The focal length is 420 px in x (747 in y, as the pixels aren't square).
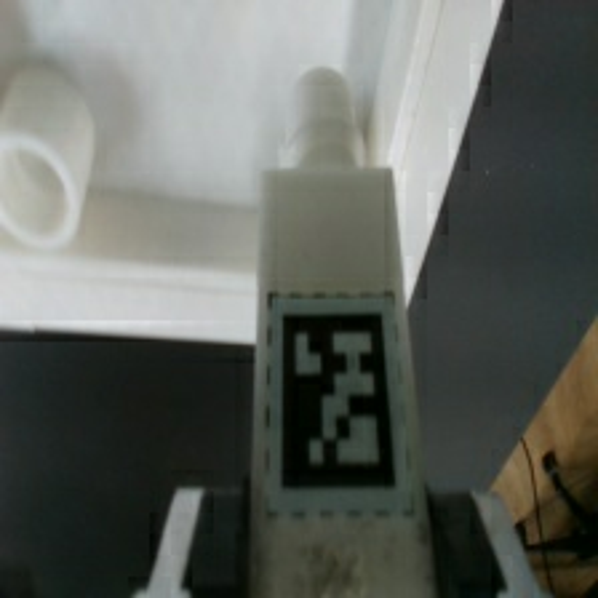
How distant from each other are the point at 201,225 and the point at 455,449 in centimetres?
23.0

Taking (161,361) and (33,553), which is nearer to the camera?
(161,361)

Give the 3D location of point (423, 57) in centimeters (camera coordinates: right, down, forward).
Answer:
(4.2, -4.6, 14.7)

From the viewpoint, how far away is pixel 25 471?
0.945 feet

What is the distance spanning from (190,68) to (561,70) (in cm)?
16.2

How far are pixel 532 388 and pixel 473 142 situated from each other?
0.485 ft

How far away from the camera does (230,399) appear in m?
0.273

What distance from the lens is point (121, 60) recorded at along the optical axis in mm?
164

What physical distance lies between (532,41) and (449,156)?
0.177 feet

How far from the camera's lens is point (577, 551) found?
191.6 centimetres

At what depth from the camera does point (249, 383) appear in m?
0.267

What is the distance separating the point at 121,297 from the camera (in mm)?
185

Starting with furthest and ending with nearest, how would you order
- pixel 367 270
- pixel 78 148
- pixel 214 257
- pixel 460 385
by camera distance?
pixel 460 385 → pixel 214 257 → pixel 78 148 → pixel 367 270

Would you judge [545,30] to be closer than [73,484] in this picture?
Yes

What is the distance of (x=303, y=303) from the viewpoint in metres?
0.084

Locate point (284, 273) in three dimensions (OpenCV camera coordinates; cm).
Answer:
(-0.4, -0.2, 8.6)

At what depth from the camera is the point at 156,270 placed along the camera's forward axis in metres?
0.182

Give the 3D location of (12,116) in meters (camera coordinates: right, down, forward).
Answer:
(-0.105, -0.036, 0.152)

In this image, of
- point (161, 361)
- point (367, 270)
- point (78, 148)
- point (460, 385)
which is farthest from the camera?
point (460, 385)

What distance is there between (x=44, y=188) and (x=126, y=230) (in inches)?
1.26

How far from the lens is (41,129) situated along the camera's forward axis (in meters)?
0.152

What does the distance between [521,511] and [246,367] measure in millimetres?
2170

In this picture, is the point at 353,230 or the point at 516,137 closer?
the point at 353,230
